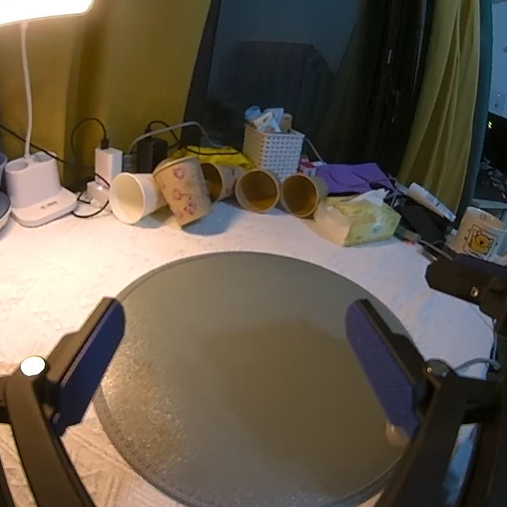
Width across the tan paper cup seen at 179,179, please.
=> About 0.061 m
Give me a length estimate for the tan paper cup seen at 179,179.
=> About 0.088 m
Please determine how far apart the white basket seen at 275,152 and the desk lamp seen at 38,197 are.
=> About 0.444 m
